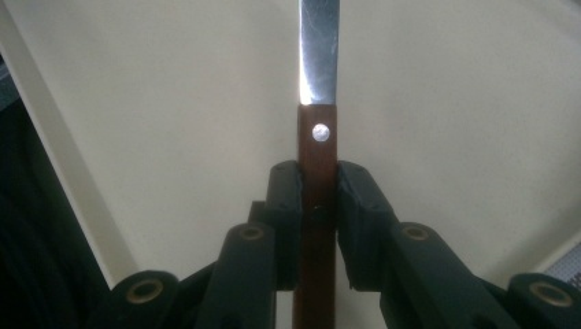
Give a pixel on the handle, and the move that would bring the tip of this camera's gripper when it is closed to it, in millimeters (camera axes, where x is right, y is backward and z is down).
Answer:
(317, 151), offset (-1, 24, -10)

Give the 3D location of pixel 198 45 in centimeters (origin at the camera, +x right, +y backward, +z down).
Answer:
(-5.6, -18.0, -7.2)

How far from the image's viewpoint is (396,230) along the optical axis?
6.8 cm

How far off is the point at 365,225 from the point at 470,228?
0.09 meters

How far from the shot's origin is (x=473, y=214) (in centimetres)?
13.4

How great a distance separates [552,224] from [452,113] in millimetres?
64

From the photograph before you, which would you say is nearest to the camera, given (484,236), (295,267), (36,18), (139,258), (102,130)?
(295,267)

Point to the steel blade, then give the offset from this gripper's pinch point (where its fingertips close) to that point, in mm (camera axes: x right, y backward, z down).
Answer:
(319, 48), offset (0, 26, -40)

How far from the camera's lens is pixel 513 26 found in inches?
6.07

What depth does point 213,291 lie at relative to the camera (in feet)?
0.16

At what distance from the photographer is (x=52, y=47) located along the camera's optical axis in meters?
0.20

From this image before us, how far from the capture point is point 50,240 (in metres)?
0.16

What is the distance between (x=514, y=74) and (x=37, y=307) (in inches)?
10.72

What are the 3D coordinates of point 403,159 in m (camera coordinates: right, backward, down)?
(0.055, -0.145, -0.002)

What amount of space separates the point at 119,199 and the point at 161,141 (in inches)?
1.49

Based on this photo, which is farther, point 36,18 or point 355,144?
point 36,18

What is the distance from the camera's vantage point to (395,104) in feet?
0.50

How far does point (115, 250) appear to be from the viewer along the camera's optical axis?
0.495 feet
